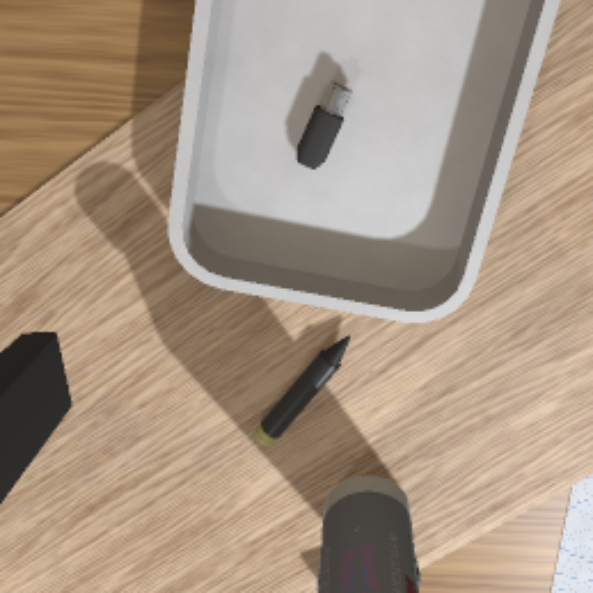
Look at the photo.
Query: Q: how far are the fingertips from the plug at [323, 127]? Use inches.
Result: 9.5
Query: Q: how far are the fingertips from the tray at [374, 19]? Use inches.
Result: 10.2
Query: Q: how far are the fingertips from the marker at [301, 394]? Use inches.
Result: 11.8
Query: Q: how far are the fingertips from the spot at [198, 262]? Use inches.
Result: 10.1
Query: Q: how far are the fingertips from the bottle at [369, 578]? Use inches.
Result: 12.0
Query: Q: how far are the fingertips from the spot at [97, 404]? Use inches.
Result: 14.1
